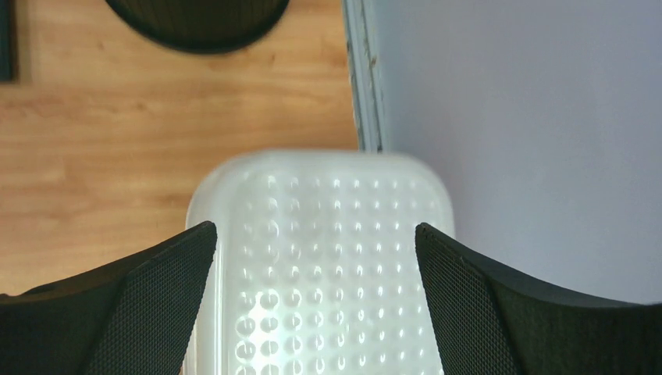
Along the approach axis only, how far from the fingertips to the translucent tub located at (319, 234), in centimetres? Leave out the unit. 6.7
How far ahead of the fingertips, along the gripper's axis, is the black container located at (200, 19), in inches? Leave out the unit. 11.4
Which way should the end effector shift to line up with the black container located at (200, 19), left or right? left
